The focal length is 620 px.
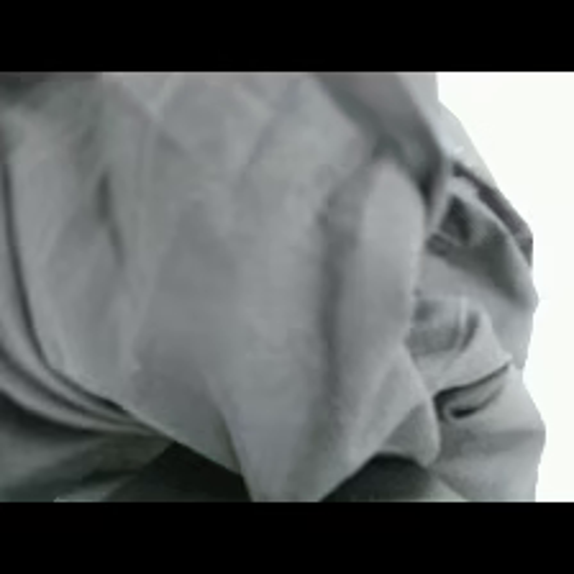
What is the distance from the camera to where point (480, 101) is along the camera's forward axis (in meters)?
0.69

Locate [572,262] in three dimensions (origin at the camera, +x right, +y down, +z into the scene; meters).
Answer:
(0.307, -0.035, 0.619)

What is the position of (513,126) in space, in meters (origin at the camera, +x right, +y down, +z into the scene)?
(0.273, -0.189, 0.683)

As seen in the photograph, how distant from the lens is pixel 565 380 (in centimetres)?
56.9

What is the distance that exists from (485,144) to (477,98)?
0.06 metres

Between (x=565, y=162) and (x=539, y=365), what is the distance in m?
0.24

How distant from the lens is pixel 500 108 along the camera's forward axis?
689 millimetres

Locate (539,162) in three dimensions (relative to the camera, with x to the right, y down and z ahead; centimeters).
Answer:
(29.5, -14.6, 66.8)

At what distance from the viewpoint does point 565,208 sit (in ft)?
2.13

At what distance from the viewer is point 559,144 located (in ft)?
2.22

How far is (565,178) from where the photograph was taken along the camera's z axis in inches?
26.09

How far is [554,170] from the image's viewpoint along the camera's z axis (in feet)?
2.18

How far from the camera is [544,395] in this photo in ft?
1.84

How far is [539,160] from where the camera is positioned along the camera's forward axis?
669 mm
